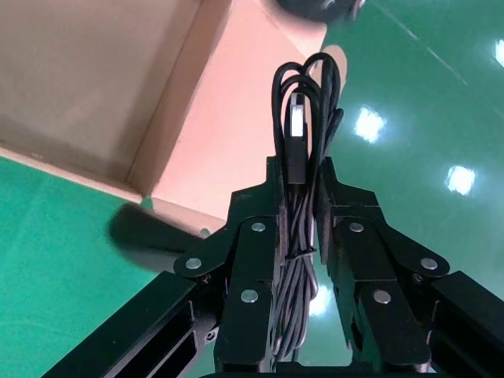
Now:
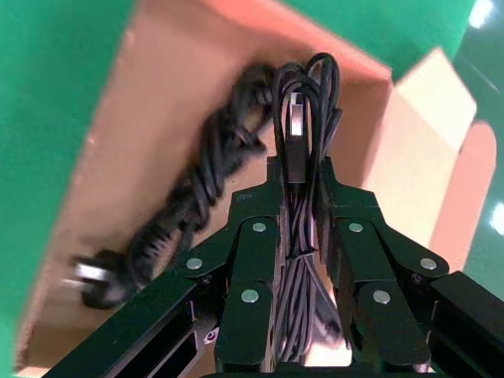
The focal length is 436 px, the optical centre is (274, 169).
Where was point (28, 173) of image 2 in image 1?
out of view
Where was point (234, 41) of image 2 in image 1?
out of view
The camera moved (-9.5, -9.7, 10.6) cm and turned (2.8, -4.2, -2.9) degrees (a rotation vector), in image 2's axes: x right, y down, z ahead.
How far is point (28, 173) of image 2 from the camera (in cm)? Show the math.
Match in image 1: out of view, so can't triangulate
Depth ≈ 25.3 cm
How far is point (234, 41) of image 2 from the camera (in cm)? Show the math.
Match in image 1: out of view, so can't triangulate
Depth ≈ 30.5 cm
